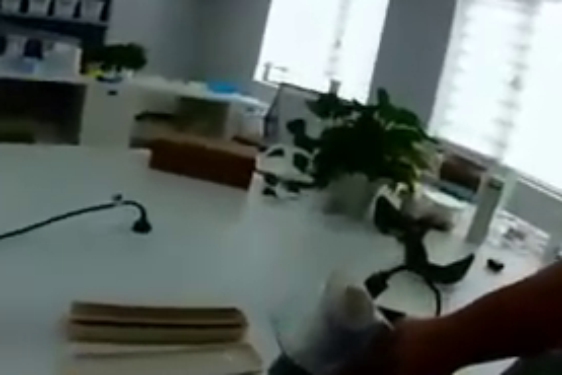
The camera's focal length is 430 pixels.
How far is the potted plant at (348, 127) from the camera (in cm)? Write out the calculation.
True size ~ 31.2 cm
Endpoints: (327, 93), (383, 185)
Apparent size = sqrt((383 - 327)**2 + (185 - 93)**2) = 108 px
Depth = focal length * true size / apparent size = 430 * 31.2 / 108 = 124.2 cm
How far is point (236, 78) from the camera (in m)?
5.275
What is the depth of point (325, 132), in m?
1.226
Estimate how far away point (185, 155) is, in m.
1.216
